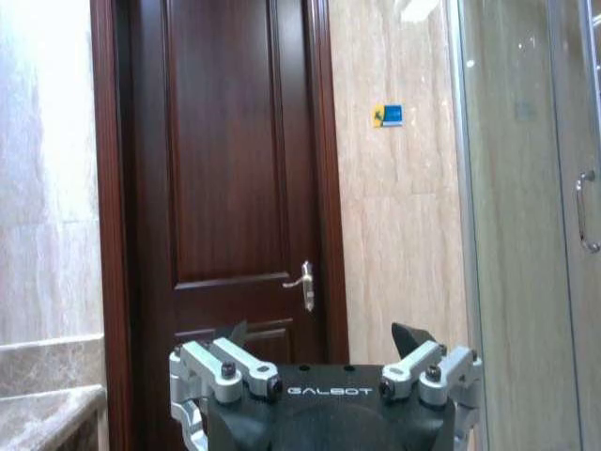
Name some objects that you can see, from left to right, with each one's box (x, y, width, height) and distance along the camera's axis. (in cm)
1. dark brown wooden door: [131, 0, 196, 449]; 115.8 cm
2. blue and yellow sticker: [372, 104, 31, 24]; 118.5 cm
3. glass shower door: [457, 0, 144, 451]; 94.1 cm

